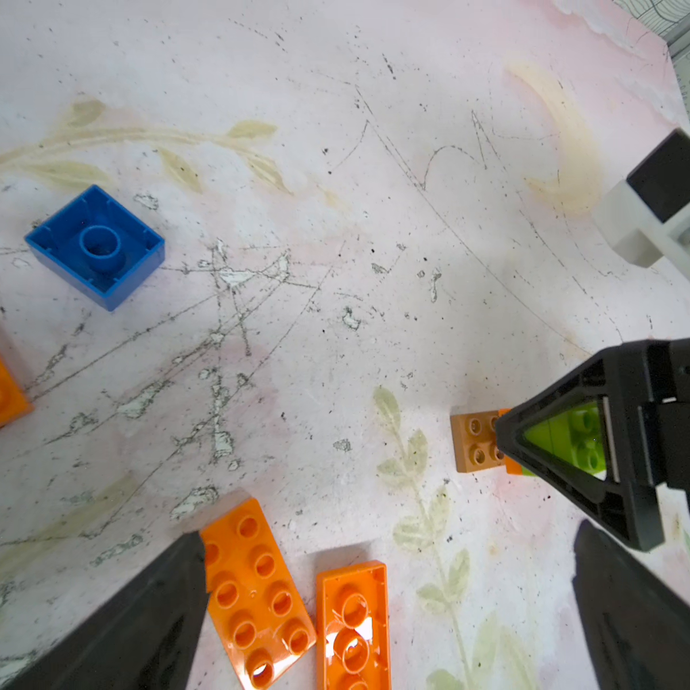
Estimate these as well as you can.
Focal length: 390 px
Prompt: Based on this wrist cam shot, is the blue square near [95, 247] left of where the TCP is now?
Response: yes

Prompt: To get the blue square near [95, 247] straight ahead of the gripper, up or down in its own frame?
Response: up

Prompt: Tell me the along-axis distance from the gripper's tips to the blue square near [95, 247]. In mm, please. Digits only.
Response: 92

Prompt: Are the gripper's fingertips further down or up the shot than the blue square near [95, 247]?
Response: down

